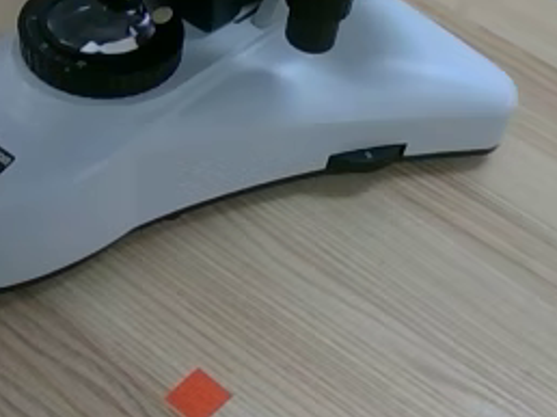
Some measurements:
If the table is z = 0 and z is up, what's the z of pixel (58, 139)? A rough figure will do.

3 inches

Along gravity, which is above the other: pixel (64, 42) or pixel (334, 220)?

pixel (64, 42)

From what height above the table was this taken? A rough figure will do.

12 inches

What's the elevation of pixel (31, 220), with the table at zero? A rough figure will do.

2 inches

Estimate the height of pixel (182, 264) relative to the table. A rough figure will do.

0 inches

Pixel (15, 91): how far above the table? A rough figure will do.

3 inches

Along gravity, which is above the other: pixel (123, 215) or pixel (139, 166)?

pixel (139, 166)

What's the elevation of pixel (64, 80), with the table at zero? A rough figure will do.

3 inches

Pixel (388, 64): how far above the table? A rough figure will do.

2 inches

